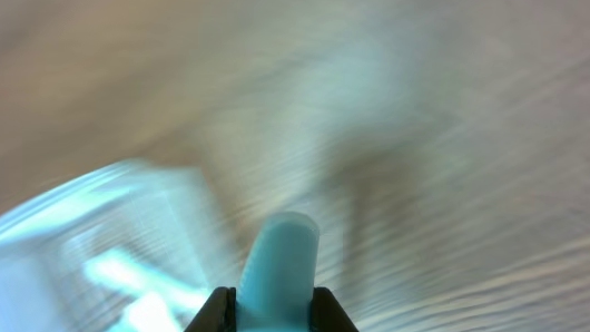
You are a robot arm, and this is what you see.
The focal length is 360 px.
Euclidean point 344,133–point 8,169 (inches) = 13.1
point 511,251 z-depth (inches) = 10.8
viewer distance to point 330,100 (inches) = 11.3
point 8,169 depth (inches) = 13.4
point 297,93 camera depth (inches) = 11.4
